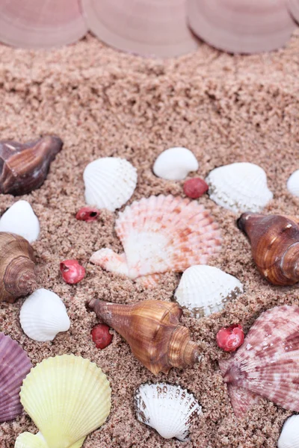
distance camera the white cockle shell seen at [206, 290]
8.3 inches
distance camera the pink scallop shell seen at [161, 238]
9.0 inches
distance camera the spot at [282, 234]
8.5 inches
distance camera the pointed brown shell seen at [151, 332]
7.8 inches
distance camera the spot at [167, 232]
9.0 inches
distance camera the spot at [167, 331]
7.8 inches
